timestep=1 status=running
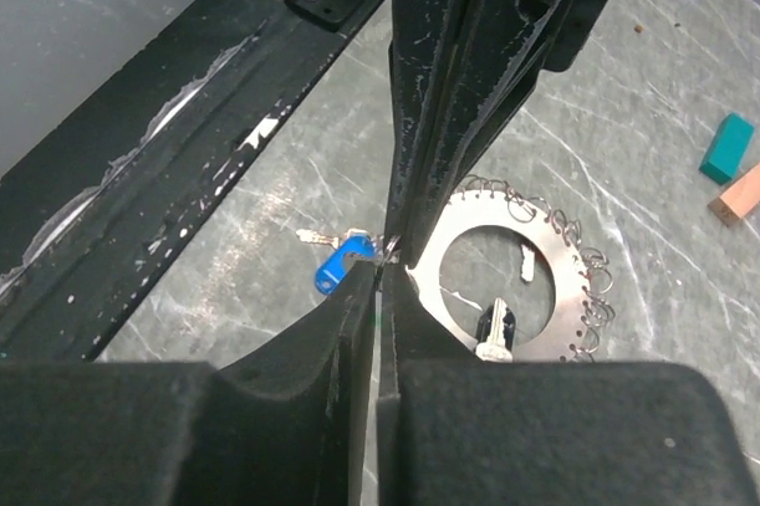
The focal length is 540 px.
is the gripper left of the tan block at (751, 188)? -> Yep
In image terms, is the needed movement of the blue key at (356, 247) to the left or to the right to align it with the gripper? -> right
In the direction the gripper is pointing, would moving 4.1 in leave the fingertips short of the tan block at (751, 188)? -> Yep
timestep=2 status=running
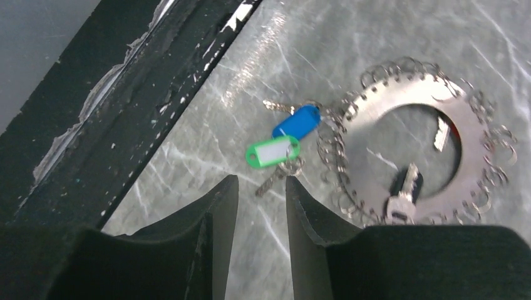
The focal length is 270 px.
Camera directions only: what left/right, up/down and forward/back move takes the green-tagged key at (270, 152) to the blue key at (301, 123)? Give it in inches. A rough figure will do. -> right: 1, up: 1 and back: 0
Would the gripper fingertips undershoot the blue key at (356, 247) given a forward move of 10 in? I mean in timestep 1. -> Nope
